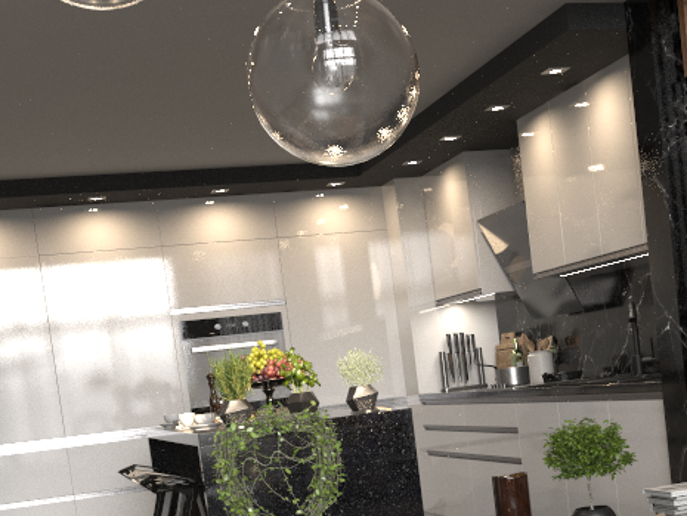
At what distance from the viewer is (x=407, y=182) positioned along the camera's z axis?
8.60 meters

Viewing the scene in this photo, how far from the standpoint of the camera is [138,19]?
16.2ft

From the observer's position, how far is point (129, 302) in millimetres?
8390

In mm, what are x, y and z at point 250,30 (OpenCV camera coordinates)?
(-337, -837, 5188)

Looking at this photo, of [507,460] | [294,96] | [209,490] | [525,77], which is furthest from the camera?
[507,460]

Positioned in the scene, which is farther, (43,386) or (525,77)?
(43,386)

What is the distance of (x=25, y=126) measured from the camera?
6.50 meters

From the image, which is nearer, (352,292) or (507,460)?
(507,460)

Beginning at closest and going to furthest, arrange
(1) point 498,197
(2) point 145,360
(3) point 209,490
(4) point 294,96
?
(4) point 294,96 → (3) point 209,490 → (1) point 498,197 → (2) point 145,360

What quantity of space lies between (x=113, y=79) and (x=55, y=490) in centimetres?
333

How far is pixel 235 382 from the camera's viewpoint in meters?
5.43

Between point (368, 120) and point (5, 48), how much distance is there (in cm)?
362

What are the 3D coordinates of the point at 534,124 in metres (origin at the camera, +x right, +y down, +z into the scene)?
(0.97, -0.67, 6.73)

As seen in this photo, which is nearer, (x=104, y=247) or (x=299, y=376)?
(x=299, y=376)

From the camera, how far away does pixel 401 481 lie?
543cm

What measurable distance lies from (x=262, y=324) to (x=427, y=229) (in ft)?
4.06

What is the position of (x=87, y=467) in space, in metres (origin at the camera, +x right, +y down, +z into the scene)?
(-1.59, 1.31, 8.21)

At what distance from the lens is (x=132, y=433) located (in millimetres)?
8313

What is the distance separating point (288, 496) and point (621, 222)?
1.94 m

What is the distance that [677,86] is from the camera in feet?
16.6

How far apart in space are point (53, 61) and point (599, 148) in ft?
7.78

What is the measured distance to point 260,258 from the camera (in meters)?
8.62

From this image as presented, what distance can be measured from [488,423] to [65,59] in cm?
310
